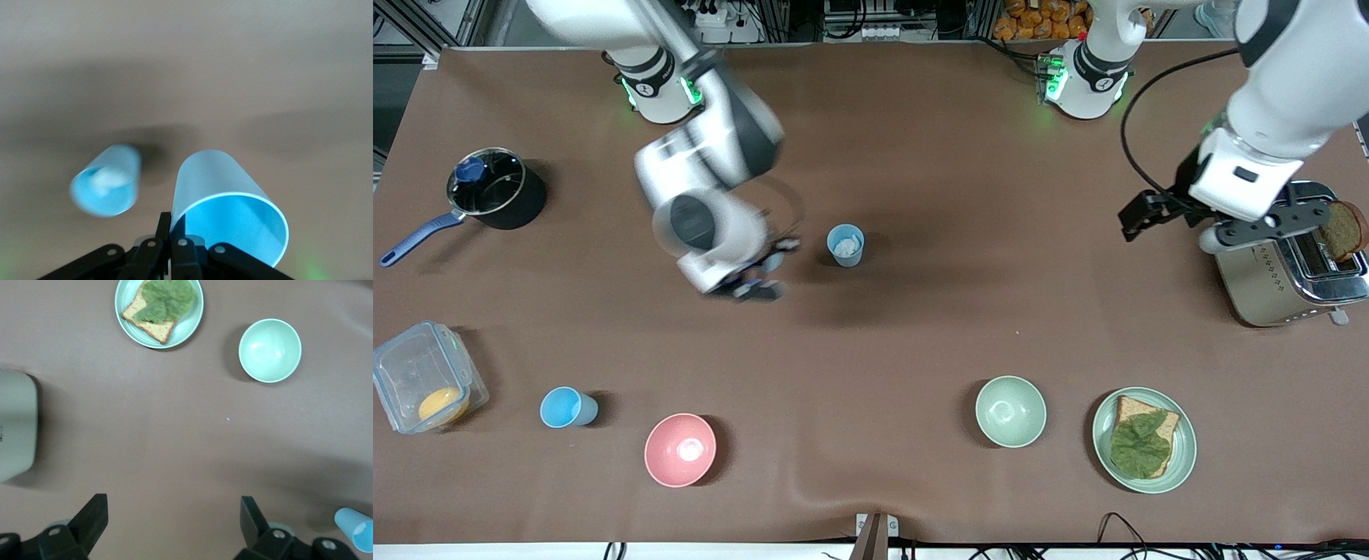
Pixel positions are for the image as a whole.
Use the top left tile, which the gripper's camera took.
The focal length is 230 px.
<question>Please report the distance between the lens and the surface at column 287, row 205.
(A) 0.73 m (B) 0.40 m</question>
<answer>(B)</answer>
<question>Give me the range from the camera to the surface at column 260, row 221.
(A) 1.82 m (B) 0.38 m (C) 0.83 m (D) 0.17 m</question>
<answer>(D)</answer>
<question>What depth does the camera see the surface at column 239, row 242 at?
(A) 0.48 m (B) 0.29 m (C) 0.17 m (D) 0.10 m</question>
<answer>(C)</answer>
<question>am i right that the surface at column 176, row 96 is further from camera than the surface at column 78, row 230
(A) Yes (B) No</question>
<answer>(B)</answer>
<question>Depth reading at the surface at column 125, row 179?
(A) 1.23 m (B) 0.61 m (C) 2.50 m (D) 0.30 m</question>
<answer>(D)</answer>
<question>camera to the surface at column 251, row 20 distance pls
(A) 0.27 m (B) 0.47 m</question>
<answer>(A)</answer>
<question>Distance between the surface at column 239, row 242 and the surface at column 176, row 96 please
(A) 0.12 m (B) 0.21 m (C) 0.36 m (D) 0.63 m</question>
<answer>(B)</answer>
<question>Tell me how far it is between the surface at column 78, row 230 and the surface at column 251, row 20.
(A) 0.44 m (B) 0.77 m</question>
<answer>(A)</answer>
